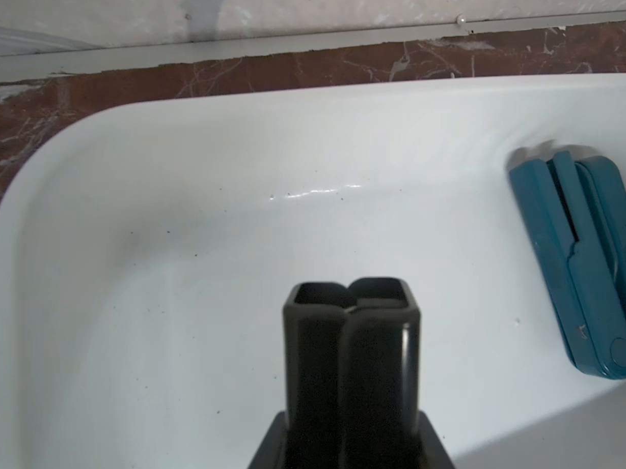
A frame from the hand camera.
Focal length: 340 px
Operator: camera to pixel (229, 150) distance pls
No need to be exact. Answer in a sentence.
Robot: Seen from the camera, pixel (229, 150) lies at a depth of 17 cm.
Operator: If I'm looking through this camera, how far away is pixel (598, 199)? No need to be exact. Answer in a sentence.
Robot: The distance from the camera to pixel (598, 199) is 21 cm.
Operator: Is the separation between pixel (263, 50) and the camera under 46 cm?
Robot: Yes.
